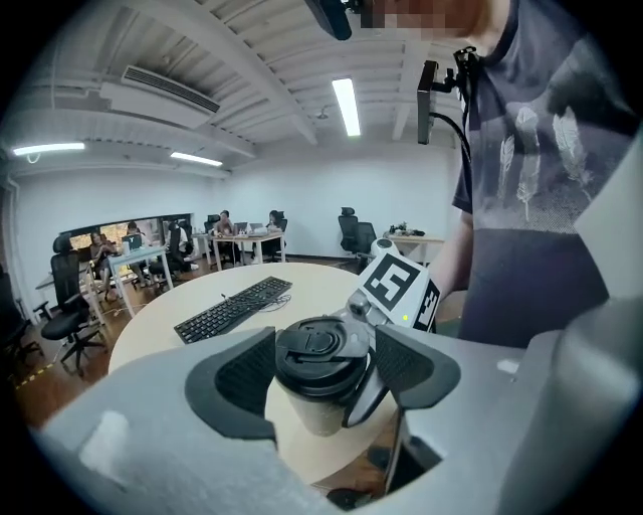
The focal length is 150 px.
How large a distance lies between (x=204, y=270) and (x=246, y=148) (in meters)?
2.832

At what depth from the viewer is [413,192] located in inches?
101.42

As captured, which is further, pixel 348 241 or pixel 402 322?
pixel 348 241

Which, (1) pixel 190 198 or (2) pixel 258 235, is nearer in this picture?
(2) pixel 258 235

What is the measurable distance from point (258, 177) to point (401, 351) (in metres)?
4.053

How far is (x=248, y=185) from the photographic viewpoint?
3369 millimetres

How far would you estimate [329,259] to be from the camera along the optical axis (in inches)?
129.54

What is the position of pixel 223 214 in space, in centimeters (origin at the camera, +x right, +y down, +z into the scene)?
(-187.0, -73.4, 249.5)

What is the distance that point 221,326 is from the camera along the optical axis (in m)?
0.343

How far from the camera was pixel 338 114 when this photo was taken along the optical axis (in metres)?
2.130

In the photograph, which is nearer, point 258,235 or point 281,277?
point 281,277

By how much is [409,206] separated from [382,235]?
0.790 metres

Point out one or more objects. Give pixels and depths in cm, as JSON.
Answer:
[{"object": "lid", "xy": [319, 351], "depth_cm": 10.7}]

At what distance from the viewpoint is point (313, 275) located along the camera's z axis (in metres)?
0.739

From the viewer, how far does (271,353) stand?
7.7 centimetres

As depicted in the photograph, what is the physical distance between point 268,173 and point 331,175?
1489 mm

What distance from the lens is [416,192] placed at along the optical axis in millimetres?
2557

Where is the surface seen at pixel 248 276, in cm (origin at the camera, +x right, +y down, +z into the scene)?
(-37.4, 11.1, 70.9)
